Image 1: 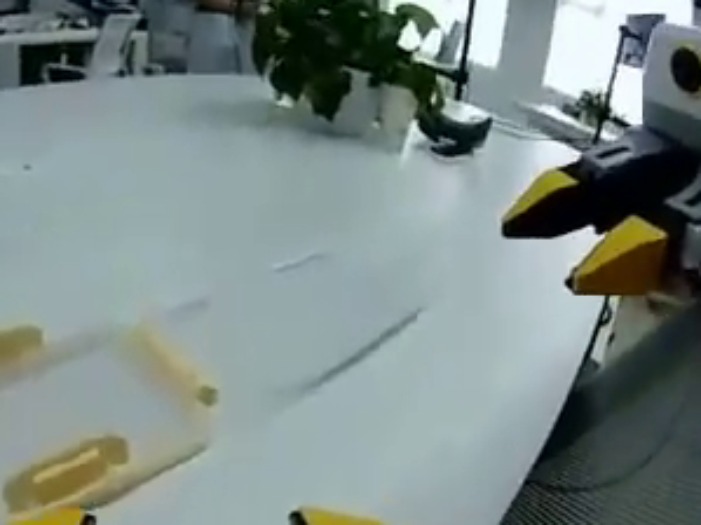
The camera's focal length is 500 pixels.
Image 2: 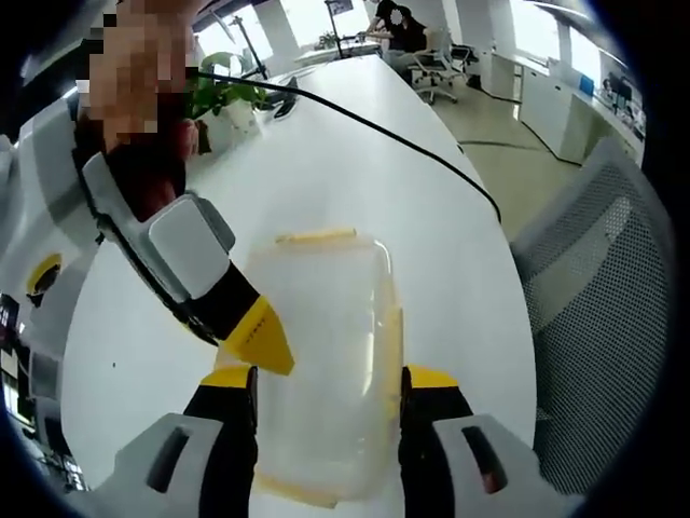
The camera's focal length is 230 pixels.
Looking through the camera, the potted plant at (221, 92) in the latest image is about 39.0 cm away.
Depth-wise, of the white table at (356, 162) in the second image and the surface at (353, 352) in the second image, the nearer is the surface at (353, 352) in the second image.
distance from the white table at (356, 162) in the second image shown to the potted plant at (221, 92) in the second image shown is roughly 41.1 cm
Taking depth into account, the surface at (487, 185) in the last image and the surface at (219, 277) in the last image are 172.9 cm apart.
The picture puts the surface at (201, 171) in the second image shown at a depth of 49.9 cm.
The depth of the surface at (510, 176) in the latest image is 128.0 cm.
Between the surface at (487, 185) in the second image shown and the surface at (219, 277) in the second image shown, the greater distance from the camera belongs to the surface at (487, 185) in the second image shown.
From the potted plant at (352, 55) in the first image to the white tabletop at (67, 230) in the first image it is 59.3 cm.
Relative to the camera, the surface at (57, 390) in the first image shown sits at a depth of 23.6 cm.
